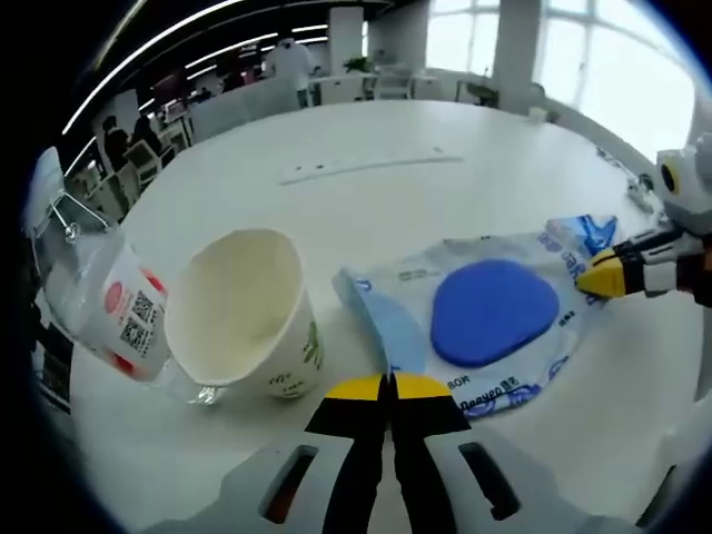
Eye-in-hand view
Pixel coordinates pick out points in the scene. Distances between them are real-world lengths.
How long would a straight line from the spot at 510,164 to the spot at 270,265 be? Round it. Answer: 42 cm
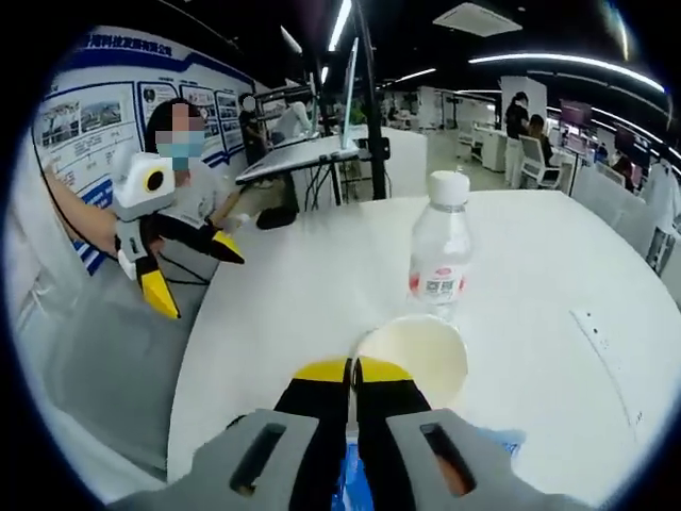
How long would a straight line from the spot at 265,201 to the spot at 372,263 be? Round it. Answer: 257 cm
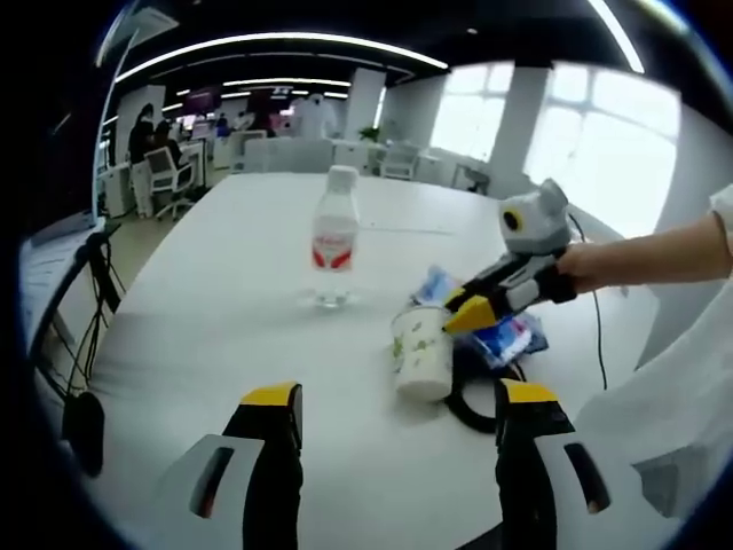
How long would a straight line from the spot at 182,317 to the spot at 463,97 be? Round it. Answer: 453 cm
